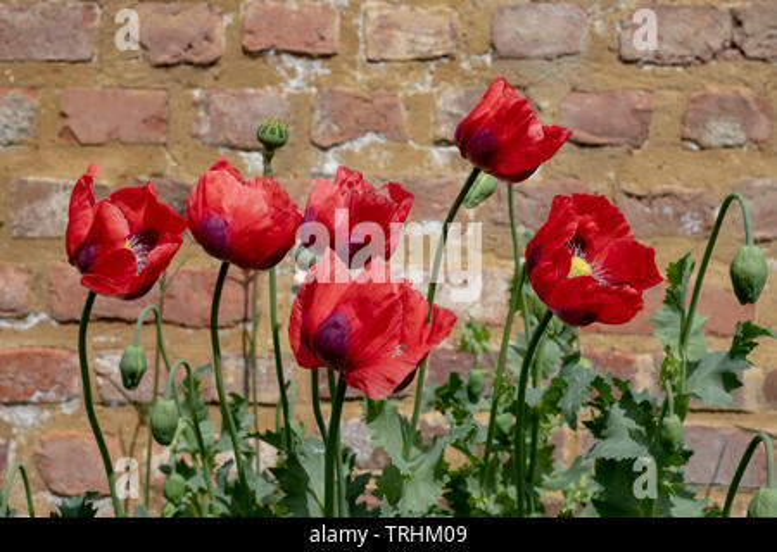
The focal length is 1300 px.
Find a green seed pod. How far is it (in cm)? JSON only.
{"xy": [748, 273], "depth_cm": 96.3}
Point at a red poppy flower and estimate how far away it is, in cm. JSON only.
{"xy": [365, 326], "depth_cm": 78.6}
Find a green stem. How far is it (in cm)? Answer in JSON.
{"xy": [505, 337], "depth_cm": 109.8}
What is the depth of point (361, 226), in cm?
86.2
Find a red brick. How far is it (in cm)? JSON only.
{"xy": [175, 304], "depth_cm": 143.7}
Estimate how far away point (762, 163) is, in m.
1.43
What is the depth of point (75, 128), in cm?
143.7
